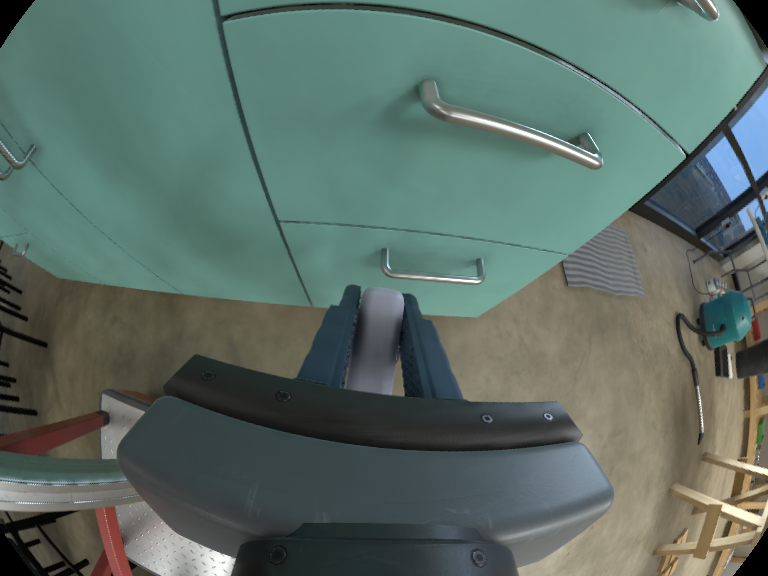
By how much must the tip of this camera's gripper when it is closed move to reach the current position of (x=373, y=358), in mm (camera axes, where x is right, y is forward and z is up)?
(-2, -54, -29)

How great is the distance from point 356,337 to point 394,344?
0.02 metres

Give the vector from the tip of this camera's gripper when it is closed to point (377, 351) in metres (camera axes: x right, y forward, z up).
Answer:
(0.000, -0.053, -0.025)

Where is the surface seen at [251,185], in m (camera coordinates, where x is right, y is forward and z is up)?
(-0.137, 0.245, 0.106)

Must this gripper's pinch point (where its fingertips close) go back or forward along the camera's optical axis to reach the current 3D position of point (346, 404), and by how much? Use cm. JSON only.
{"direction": "back", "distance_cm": 13.9}

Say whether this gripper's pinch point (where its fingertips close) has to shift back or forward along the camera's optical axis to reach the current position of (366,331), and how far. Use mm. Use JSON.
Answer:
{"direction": "back", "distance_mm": 49}

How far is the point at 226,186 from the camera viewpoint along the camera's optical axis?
0.797ft

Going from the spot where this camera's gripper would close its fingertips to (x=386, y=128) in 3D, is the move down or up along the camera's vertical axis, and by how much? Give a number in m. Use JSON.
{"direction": "up", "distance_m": 0.135}

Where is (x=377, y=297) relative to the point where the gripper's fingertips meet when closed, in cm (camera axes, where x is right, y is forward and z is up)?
(0.0, -4.2, 0.6)

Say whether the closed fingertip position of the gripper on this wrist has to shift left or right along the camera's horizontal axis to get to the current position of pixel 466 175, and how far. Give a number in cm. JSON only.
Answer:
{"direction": "right", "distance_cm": 8.0}

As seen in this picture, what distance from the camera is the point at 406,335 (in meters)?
0.15

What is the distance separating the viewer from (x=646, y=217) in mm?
1172

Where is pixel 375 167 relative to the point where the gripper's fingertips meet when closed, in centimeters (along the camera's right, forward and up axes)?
(-0.4, 2.0, 12.0)

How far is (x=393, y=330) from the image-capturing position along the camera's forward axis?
16.1 centimetres

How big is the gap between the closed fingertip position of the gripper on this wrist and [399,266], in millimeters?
216

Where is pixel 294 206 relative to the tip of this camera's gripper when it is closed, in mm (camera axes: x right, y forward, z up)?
(-95, 74, 102)

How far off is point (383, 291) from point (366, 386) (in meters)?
0.06

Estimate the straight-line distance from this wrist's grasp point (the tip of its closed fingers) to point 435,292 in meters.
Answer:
0.33

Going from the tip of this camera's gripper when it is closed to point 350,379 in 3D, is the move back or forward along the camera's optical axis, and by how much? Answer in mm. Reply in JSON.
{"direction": "back", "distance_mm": 57}
